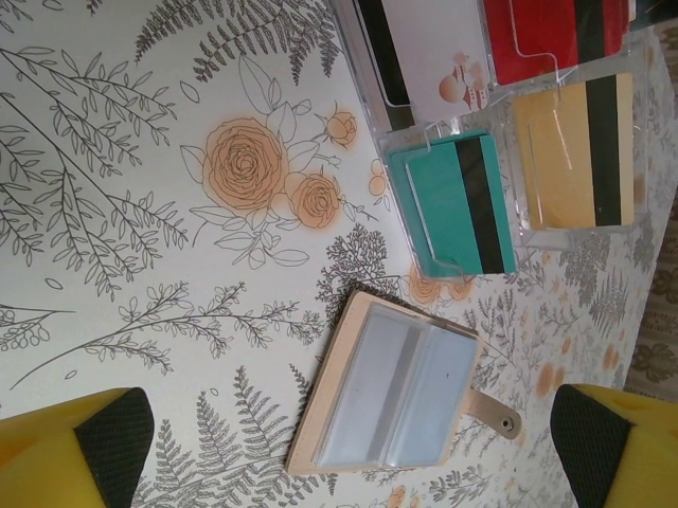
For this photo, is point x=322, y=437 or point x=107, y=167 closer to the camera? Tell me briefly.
Of point x=322, y=437 and point x=107, y=167, the shallower in depth is point x=107, y=167.
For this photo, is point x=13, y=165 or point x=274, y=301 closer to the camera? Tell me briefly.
Of point x=13, y=165 and point x=274, y=301, the shallower in depth is point x=13, y=165.
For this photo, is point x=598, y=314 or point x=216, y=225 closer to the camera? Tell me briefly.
Of point x=598, y=314 and point x=216, y=225, the shallower in depth is point x=216, y=225.
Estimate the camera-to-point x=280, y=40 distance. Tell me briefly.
Point x=280, y=40 appears at a camera distance of 7.0 inches.
